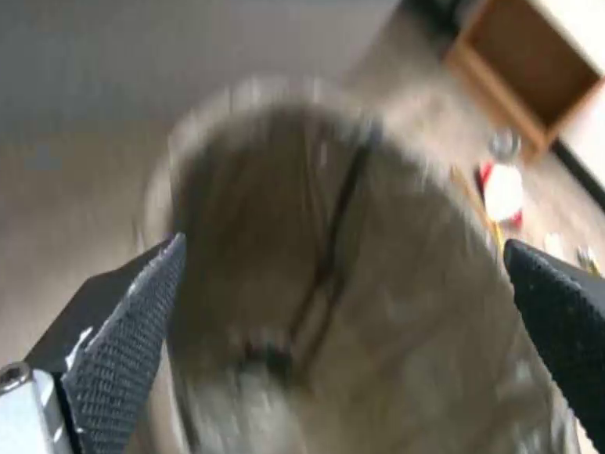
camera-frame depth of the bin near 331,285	31.4 centimetres.
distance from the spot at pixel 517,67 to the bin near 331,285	117.2 centimetres.
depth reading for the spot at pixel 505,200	86.3 centimetres.
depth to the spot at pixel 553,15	101.2 centimetres.
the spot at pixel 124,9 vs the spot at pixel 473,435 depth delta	12.5 centimetres.
